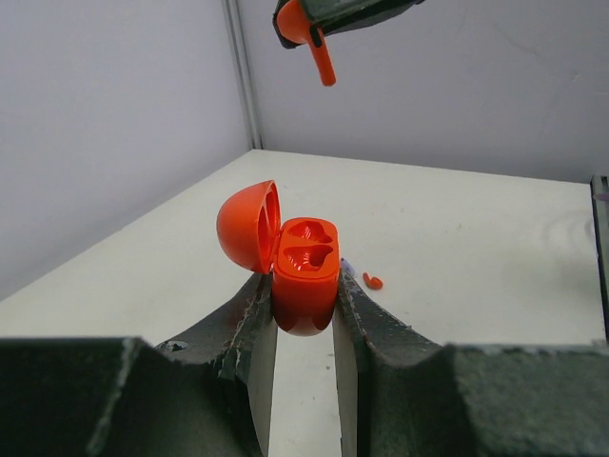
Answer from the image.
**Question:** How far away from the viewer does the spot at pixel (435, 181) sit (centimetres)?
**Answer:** around 68.3 centimetres

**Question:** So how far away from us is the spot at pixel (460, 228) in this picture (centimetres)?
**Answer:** around 54.4 centimetres

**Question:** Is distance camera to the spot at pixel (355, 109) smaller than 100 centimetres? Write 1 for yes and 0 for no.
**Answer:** 1

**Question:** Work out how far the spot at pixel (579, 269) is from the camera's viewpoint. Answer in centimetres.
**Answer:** around 44.7 centimetres

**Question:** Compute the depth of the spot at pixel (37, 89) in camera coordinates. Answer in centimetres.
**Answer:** around 53.1 centimetres

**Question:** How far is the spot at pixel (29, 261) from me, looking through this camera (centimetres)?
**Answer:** around 56.4 centimetres

